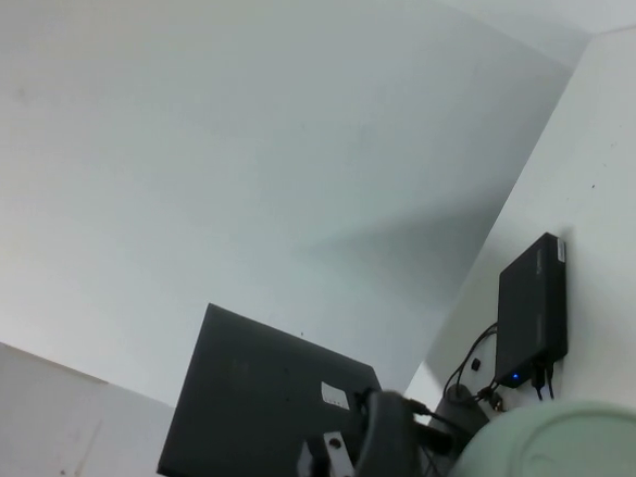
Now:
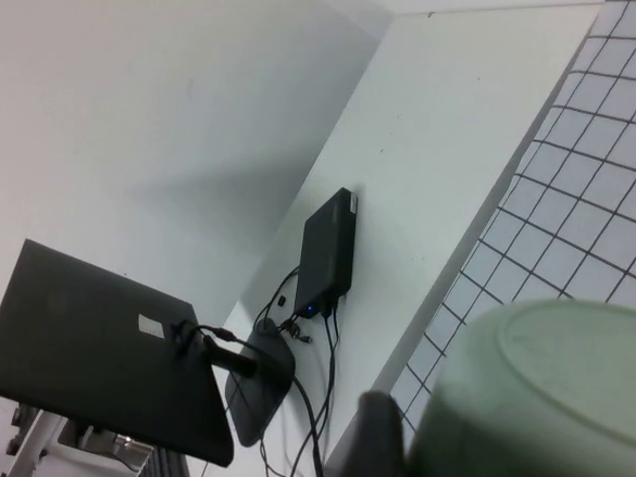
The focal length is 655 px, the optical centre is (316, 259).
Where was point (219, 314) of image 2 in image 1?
[398, 378]
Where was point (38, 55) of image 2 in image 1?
[216, 123]
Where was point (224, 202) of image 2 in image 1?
[401, 256]
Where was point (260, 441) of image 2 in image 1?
out of view
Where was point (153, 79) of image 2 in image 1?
[326, 135]
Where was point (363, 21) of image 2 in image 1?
[551, 47]
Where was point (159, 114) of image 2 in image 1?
[332, 170]
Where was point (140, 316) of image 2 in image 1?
[323, 384]
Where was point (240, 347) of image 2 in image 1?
[429, 418]
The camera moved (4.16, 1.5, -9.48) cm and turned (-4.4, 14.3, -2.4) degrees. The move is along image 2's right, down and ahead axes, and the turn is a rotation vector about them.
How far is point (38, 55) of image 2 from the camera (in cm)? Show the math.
Match in image 1: (216, 123)
Lens distortion: small
With the camera's turn undone = (216, 123) rotated by (4.4, -14.3, 2.4) degrees = (42, 49)
Disparity in y = 49 - 55 = -6 px, too small to triangulate
Estimated depth ≈ 122.2 cm
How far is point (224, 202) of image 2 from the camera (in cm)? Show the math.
Match in image 1: (401, 256)
Lens distortion: small
With the camera's turn undone = (401, 256) rotated by (4.4, -14.3, 2.4) degrees = (238, 205)
Disparity in x = 238 - 224 = 14 px
Pixels from centre = 238 - 316 = -78 px
Depth = (focal length · move right - pixels from centre · move ahead) / disparity = (655 · 4.16 - (-78) · (-9.48)) / 14 = (2724.8 - 739.44) / 14 = 1985.36 / 14 = 141.8 cm
